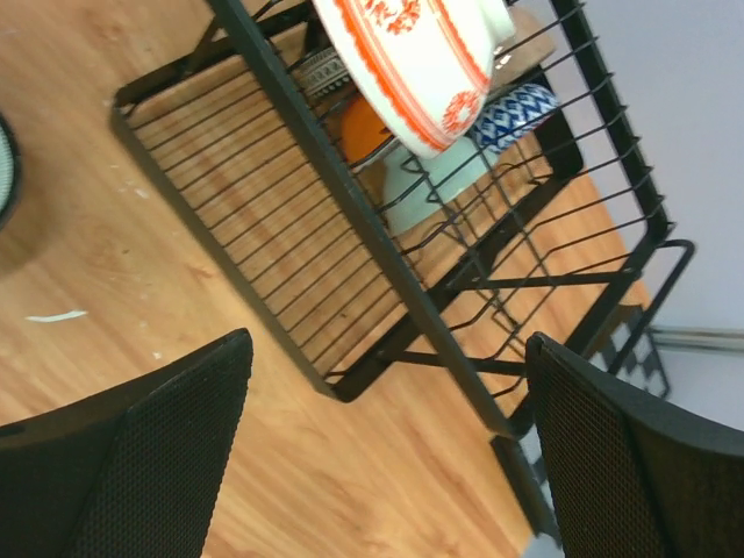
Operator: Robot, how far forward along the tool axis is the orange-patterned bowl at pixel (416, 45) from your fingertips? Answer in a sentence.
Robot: The along-axis distance from the fingertips to the orange-patterned bowl at pixel (416, 45) works out to 11.6 centimetres.
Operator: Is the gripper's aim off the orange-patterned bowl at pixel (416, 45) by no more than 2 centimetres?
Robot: no
